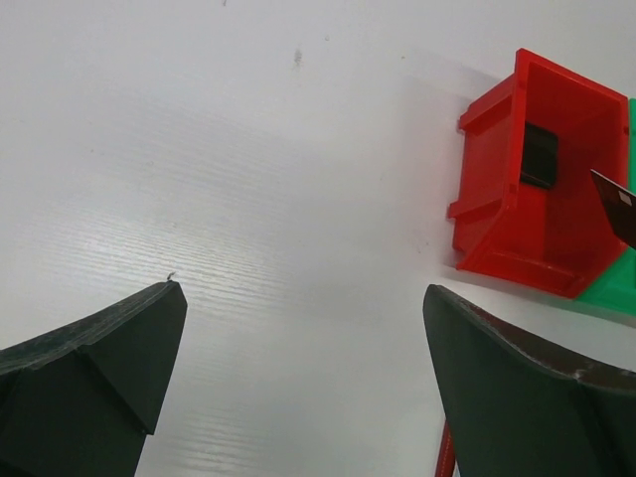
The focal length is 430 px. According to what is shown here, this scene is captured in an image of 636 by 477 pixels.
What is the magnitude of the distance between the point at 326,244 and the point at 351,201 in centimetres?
4.4

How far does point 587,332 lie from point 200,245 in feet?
1.213

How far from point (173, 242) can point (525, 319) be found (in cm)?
31.2

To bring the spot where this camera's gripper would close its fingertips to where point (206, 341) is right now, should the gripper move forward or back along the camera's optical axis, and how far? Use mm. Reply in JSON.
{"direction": "forward", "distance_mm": 152}

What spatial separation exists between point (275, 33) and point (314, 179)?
0.131 metres

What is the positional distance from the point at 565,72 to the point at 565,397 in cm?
37.6

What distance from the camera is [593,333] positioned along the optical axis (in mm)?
415

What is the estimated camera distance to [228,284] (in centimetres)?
31.3

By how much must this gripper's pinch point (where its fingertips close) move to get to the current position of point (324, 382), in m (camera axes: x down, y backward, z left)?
(0.090, -0.173, -0.010)

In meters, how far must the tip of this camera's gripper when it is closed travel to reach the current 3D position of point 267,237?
0.184

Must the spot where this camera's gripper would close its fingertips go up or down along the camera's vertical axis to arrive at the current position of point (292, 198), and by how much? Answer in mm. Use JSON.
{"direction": "up", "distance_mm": 50}

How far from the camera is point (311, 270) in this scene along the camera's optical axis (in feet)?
1.102

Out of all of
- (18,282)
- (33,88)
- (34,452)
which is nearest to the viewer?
(34,452)

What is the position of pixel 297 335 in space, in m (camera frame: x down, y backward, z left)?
(0.073, -0.323, 0.015)

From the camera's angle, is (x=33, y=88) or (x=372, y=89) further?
(x=372, y=89)

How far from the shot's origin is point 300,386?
1.039ft

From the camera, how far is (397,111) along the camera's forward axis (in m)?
0.389

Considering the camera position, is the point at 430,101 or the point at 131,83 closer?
the point at 131,83

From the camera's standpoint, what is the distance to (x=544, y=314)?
0.400m

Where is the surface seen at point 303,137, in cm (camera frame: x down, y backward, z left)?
(-8.3, -35.5, 1.2)

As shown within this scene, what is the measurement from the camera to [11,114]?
0.289m

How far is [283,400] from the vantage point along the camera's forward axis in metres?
0.311

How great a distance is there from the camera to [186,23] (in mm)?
342

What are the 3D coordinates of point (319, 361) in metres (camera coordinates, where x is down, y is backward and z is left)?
(0.093, -0.324, -0.001)

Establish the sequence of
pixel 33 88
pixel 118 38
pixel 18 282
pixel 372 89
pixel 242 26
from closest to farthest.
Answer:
1. pixel 18 282
2. pixel 33 88
3. pixel 118 38
4. pixel 242 26
5. pixel 372 89

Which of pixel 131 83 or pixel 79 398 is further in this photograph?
pixel 131 83

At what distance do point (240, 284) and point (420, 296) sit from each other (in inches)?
5.94
